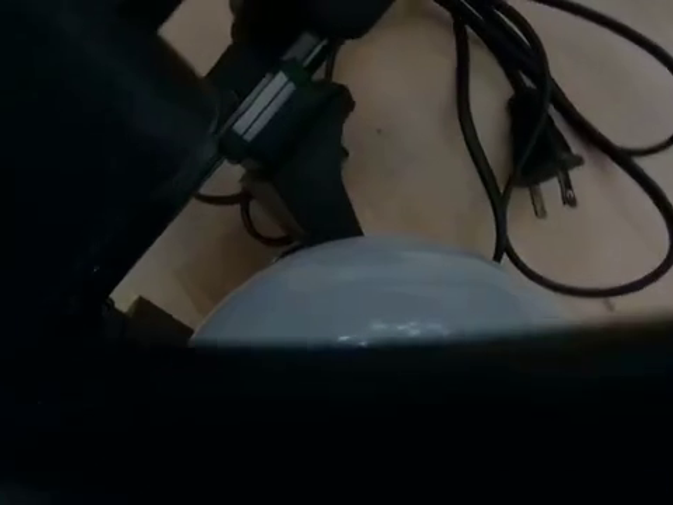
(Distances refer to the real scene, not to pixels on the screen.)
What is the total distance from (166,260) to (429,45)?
5.74 inches

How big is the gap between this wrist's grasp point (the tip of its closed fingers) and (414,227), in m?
0.093

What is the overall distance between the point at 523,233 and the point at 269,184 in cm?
12.5

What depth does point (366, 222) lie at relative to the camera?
0.633 ft

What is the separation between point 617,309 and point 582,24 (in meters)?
0.121

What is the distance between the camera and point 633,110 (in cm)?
19.8

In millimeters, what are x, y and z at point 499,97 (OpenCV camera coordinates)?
(69, -66, 198)

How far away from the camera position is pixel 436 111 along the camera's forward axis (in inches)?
7.75

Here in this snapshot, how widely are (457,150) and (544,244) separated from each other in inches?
2.09

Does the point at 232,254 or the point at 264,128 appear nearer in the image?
the point at 264,128

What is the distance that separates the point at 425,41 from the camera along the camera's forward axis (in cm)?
19.8

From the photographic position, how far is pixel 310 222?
0.122 metres

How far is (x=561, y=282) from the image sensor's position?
7.59 inches

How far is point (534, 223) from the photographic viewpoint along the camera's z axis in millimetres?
194

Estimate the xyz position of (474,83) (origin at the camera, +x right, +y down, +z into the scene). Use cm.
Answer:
(5.9, -7.2, 19.8)

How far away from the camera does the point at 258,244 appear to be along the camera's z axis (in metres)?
0.193

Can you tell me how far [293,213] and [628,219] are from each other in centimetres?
15.3

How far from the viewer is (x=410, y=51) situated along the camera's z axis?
198 mm

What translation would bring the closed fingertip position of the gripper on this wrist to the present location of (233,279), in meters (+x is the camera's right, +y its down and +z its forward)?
(-0.048, -0.008, 0.082)

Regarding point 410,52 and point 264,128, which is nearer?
point 264,128

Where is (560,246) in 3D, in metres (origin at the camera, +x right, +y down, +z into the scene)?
(0.092, -0.003, 0.194)

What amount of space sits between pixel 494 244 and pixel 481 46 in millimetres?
85

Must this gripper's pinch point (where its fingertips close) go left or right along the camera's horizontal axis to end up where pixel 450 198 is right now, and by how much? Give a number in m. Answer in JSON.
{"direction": "right", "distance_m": 0.043}
